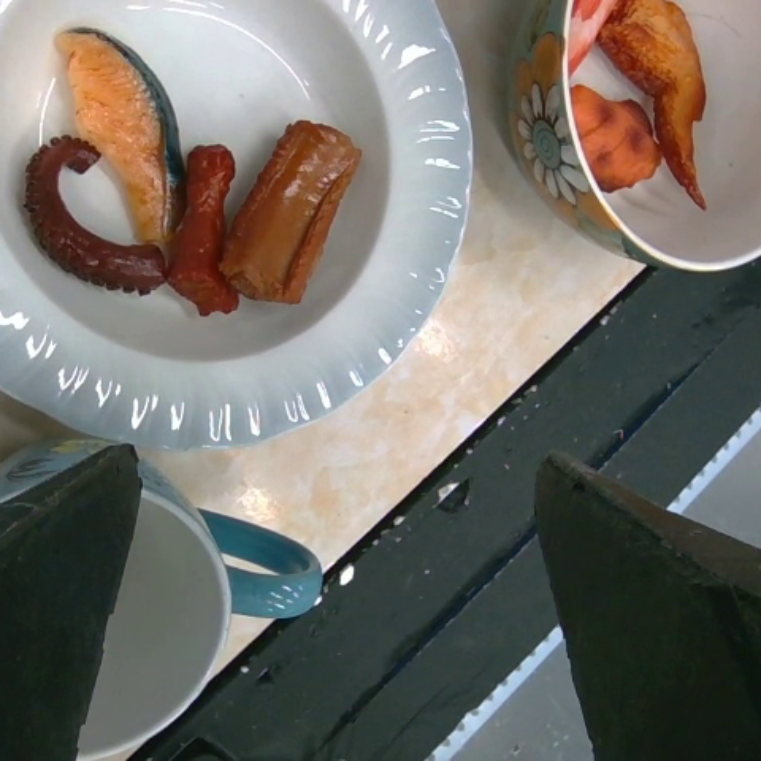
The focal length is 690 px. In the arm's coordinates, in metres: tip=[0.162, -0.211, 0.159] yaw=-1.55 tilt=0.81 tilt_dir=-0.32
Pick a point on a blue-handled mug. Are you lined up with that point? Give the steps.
Blue-handled mug: at (181, 593)
Spot straight below the gripper: (228, 398)
Error right in the image ≈ -0.026 m
Error up in the image ≈ -0.048 m
Image right, in the arm's axes = (cos(yaw), sin(yaw)) = (cos(-1.55), sin(-1.55)) = (0.021, -1.000)
Image up, in the arm's axes = (-sin(yaw), cos(yaw)) = (1.000, 0.021)
Move = error right * image right + error up * image up = -0.026 * (0.021, -1.000) + (-0.048) * (1.000, 0.021) = (-0.049, 0.025) m
Goal = tip + move = (0.162, -0.211) + (-0.049, 0.025) = (0.113, -0.186) m
Length of the move = sqrt((-0.049)^2 + 0.025^2) = 0.055 m
Lined up (within 0.02 m)? 0.055 >= 0.02, so no
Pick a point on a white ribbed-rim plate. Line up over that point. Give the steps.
White ribbed-rim plate: at (157, 376)
Spot straight below the gripper: (228, 398)
Error right in the image ≈ -0.026 m
Error up in the image ≈ 0.009 m
Image right, in the arm's axes = (cos(yaw), sin(yaw)) = (cos(-1.55), sin(-1.55)) = (0.021, -1.000)
Image up, in the arm's axes = (-sin(yaw), cos(yaw)) = (1.000, 0.021)
Move = error right * image right + error up * image up = -0.026 * (0.021, -1.000) + 0.009 * (1.000, 0.021) = (0.008, 0.026) m
Goal = tip + move = (0.162, -0.211) + (0.008, 0.026) = (0.170, -0.185) m
Length of the move = sqrt(0.008^2 + 0.026^2) = 0.027 m
Already lined up (within 0.02 m)? 0.027 >= 0.02, so no
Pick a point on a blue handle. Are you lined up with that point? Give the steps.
Blue handle: at (278, 595)
Spot straight below the gripper: (228, 398)
Error right in the image ≈ 0.005 m
Error up in the image ≈ -0.056 m
Image right, in the arm's axes = (cos(yaw), sin(yaw)) = (cos(-1.55), sin(-1.55)) = (0.021, -1.000)
Image up, in the arm's axes = (-sin(yaw), cos(yaw)) = (1.000, 0.021)
Move = error right * image right + error up * image up = 0.005 * (0.021, -1.000) + (-0.056) * (1.000, 0.021) = (-0.056, -0.006) m
Goal = tip + move = (0.162, -0.211) + (-0.056, -0.006) = (0.106, -0.217) m
Length of the move = sqrt((-0.056)^2 + (-0.006)^2) = 0.056 m
Lined up (within 0.02 m)? 0.056 >= 0.02, so no
